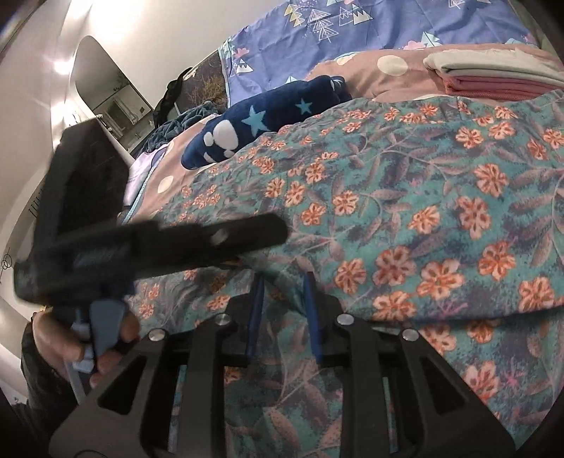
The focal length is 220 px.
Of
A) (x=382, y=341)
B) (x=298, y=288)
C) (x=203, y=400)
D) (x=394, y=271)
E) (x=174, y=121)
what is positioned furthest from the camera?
(x=174, y=121)

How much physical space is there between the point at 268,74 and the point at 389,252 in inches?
38.19

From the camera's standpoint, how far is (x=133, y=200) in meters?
0.677

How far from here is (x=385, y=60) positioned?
32.5 cm

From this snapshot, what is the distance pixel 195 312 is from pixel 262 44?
1050mm

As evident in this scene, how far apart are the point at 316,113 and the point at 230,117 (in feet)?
0.556

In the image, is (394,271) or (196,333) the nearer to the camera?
(196,333)

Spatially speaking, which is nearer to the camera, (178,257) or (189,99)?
(178,257)

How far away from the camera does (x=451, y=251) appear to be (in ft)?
0.252

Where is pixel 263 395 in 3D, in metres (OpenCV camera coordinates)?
(-0.010, 0.085, 0.083)

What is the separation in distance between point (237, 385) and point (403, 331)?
0.290 feet

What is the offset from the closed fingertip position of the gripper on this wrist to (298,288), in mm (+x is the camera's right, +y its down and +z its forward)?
(8, -1, -14)

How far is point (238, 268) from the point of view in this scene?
157 mm

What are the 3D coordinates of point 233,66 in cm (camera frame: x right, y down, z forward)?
(-23.6, -76.0, 82.8)

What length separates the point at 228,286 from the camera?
149mm

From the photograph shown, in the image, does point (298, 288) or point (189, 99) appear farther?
point (189, 99)

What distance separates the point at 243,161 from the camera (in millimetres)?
266

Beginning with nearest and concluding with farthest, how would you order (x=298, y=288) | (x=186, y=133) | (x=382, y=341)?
(x=382, y=341)
(x=298, y=288)
(x=186, y=133)

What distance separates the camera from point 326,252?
4.71 inches

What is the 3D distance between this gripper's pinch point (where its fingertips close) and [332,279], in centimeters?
3.3

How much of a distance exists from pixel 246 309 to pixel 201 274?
9.9cm

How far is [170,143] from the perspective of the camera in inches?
27.73

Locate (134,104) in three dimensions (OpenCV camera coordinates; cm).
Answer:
(-255.8, -206.6, 268.0)

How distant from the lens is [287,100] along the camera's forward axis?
1.000ft

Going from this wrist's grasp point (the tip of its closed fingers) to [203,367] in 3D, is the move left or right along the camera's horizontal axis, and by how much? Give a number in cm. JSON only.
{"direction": "left", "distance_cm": 2.6}

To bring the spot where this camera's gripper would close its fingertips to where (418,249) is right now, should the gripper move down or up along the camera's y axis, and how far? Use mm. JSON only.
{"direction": "up", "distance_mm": 24}

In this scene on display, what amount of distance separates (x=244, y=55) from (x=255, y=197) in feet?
3.256
